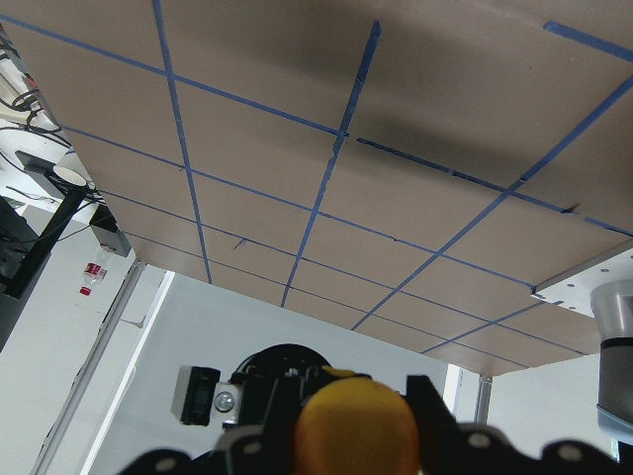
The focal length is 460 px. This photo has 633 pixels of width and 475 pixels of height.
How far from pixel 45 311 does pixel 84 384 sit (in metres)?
0.593

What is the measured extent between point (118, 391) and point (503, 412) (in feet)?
4.910

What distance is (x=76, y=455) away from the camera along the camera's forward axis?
1697mm

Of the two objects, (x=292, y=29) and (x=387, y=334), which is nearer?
(x=292, y=29)

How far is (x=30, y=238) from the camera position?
108.1 cm

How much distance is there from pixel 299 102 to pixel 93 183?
0.698 metres

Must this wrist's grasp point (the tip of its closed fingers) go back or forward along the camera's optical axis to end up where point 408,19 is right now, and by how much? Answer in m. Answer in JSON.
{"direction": "forward", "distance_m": 0.275}

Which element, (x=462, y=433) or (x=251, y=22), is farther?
(x=251, y=22)

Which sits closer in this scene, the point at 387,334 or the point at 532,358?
the point at 532,358

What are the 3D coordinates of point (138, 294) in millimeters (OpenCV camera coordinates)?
(-702, 222, 1800)

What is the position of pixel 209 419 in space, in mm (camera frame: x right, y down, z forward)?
(-74, 123, 312)

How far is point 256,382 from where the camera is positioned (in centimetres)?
26.8

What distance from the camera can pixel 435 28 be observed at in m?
0.436

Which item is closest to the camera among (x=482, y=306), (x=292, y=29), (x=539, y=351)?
(x=292, y=29)

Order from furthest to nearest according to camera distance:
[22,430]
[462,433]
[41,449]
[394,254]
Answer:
[22,430]
[41,449]
[394,254]
[462,433]

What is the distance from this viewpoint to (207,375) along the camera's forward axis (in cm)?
32.4

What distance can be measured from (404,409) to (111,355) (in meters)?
1.860

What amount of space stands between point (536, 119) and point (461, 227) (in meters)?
0.266

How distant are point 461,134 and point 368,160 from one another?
143 mm

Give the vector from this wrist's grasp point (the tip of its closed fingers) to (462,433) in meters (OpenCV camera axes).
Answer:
(0.024, -0.009, -0.046)

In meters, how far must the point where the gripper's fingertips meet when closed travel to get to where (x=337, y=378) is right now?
0.032

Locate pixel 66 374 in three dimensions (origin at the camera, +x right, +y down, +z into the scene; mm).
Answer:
(-1132, 616, 2062)

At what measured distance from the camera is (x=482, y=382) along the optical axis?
172.4cm

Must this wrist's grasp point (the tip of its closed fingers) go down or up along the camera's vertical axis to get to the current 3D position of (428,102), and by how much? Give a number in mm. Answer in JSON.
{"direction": "up", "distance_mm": 211}

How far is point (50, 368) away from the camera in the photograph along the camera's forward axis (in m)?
2.064

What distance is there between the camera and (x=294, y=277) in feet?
3.948

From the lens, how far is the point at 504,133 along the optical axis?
1.743ft
